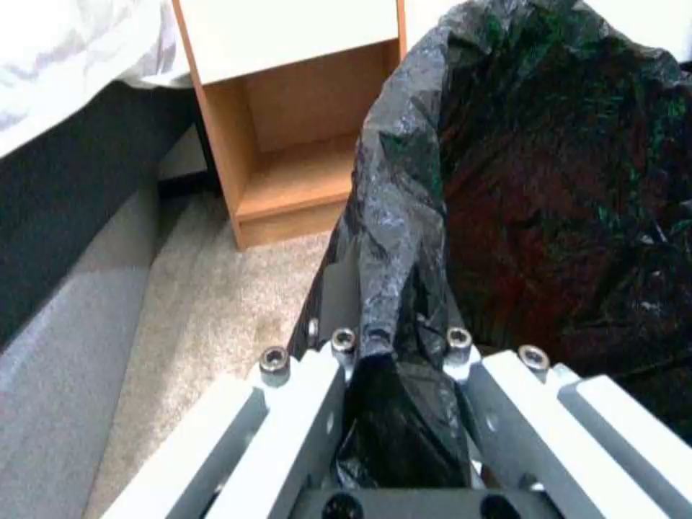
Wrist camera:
Question: What is the distance between the surface at x=592, y=177 and the surface at x=429, y=354, measured point to point?
Answer: 16.4 centimeters.

Question: Okay, the surface at x=192, y=211 versus the surface at x=349, y=37: which one's closer to the camera?
Answer: The surface at x=349, y=37.

Question: how far away is the surface at x=493, y=259 from the camera in this shot
Answer: 22.1 centimeters.

Question: The surface at x=592, y=177 — depth?
Answer: 19.5 centimeters.

Question: dist the surface at x=455, y=67 to the surface at x=342, y=336?
Answer: 9.7 centimeters.

Question: distance camera the surface at x=455, y=67
Answer: 14.1 centimeters.

